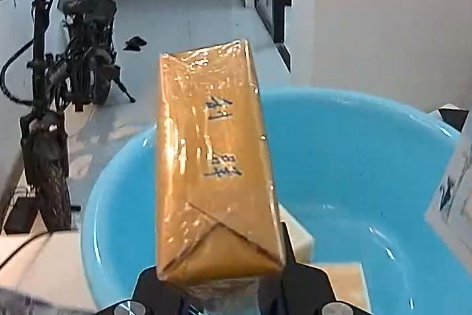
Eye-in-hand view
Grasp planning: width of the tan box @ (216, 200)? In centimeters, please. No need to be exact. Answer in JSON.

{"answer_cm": 2}

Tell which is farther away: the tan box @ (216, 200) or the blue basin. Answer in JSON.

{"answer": "blue basin"}

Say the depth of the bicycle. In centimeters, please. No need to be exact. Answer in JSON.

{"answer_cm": 159}

